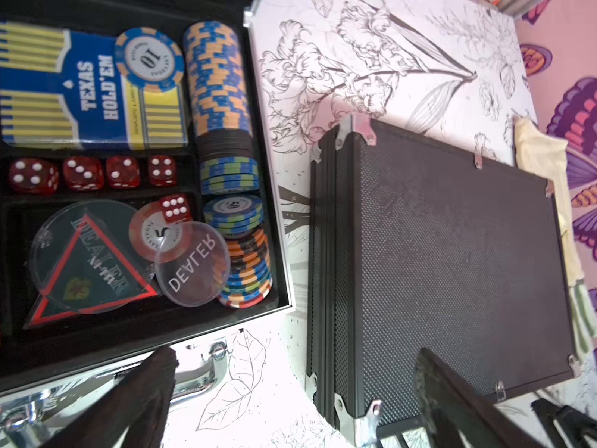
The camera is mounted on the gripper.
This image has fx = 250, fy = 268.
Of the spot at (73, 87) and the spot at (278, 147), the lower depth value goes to the spot at (73, 87).
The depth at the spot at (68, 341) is 13.1 cm.
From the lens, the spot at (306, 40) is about 24.7 cm away.
